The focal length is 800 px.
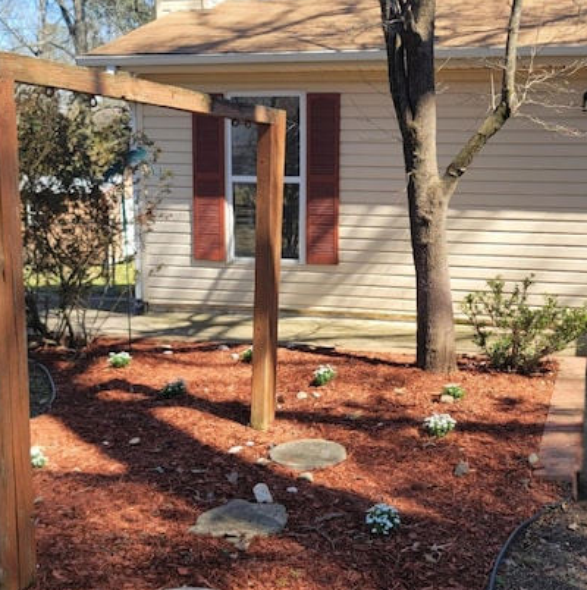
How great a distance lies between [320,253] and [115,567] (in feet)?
17.5

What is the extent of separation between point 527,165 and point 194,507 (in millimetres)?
5059

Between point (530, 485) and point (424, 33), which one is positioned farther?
point (424, 33)

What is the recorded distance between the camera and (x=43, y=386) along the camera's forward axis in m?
6.07

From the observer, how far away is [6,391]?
2777 millimetres

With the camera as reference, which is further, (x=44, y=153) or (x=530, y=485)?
(x=44, y=153)

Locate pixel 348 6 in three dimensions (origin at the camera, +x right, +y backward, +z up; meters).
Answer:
(0.66, -9.52, 3.47)

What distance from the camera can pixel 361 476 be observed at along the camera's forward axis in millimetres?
3970

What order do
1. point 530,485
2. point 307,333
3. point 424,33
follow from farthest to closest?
point 307,333
point 424,33
point 530,485

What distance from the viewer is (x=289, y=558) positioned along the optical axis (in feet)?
10.3

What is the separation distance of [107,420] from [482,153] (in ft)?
14.5

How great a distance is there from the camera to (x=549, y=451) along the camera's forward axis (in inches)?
163

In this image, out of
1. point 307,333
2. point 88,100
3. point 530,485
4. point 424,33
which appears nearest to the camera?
point 530,485

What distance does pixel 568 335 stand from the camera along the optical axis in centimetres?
547

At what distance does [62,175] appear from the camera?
620 centimetres

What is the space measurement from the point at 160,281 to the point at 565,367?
4565 mm

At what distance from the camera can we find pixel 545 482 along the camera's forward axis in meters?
3.84

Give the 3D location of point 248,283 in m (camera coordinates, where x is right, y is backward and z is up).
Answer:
(-0.47, -8.48, 0.12)

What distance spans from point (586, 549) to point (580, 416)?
1.58 meters

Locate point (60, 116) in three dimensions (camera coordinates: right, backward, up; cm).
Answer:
(-176, -617, 136)

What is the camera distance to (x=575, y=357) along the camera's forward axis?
21.2ft

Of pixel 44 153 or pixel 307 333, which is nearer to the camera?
pixel 44 153

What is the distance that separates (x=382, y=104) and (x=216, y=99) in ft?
13.5
